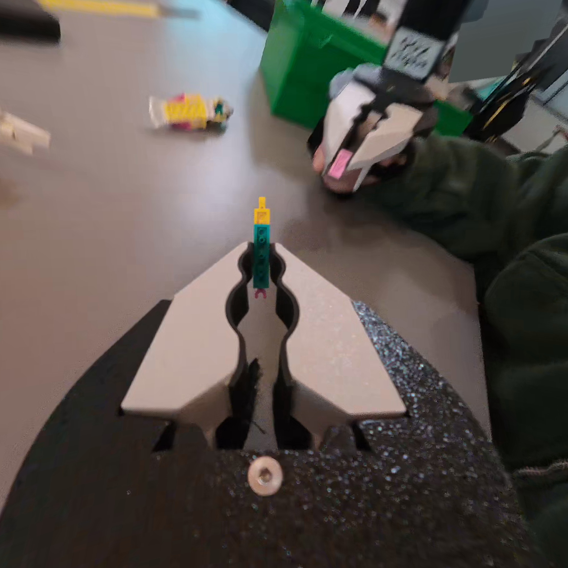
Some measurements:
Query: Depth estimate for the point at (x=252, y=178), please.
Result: ~11.1in
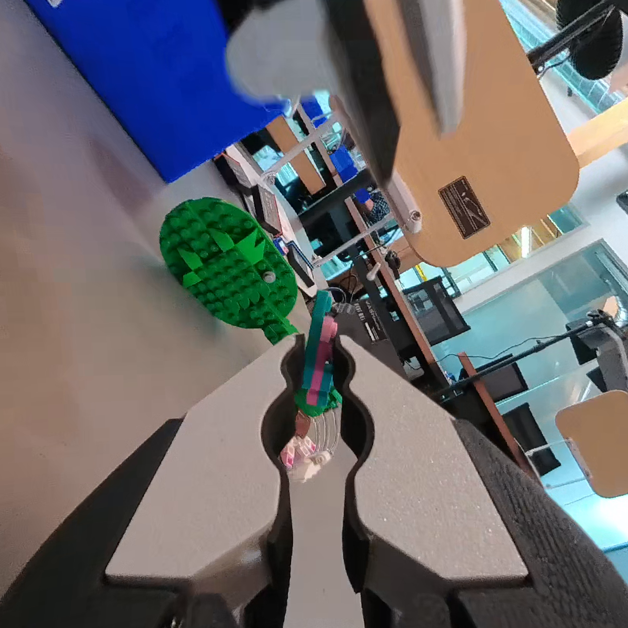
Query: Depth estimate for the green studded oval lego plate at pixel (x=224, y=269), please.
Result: ~10.4in
